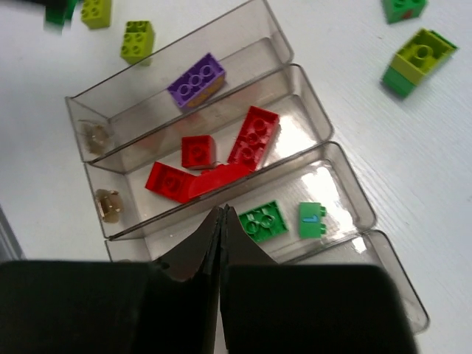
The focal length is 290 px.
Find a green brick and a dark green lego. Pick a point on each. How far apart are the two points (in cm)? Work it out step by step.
Green brick: pixel (262, 223), depth ~ 28.1 cm
Dark green lego: pixel (312, 228), depth ~ 25.6 cm
Gap in the image plane ~ 4.2 cm
Depth gap = 28.1 - 25.6 = 2.5 cm
Total distance = sqrt(gap in the image plane**2 + depth gap**2) = sqrt(4.2**2 + 2.5**2) = 4.9 cm
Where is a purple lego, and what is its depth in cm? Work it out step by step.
Pixel: (203, 79)
Edge pixels: (176, 102), (220, 65)
Span in the image = sqrt((220 - 176)**2 + (102 - 65)**2) = 57 px
Real span ~ 6.4 cm
Depth = focal length * real span / span in the image = 290 * 6.4 / 57 = 32.6 cm
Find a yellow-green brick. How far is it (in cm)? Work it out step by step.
Pixel: (96, 12)
Edge pixels: (81, 14), (110, 14)
Span in the image = 110 - 81 = 29 px
Real span ~ 3.6 cm
Depth = focal length * real span / span in the image = 290 * 3.6 / 29 = 36.0 cm
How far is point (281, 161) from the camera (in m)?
0.244
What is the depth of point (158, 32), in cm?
36.6
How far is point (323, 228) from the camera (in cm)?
25.8
